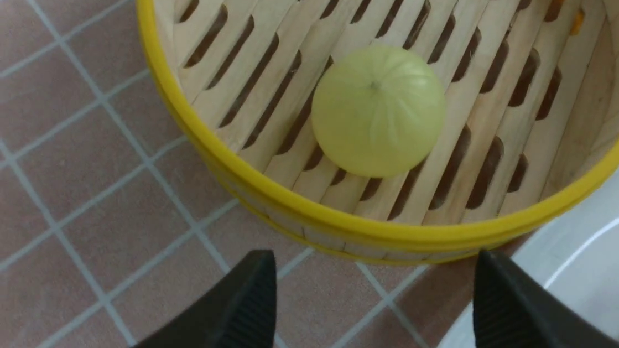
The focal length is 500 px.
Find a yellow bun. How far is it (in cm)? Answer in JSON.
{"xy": [379, 110], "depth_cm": 18.9}
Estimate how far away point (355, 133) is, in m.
0.189
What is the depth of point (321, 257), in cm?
22.9
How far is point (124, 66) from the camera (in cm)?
24.9
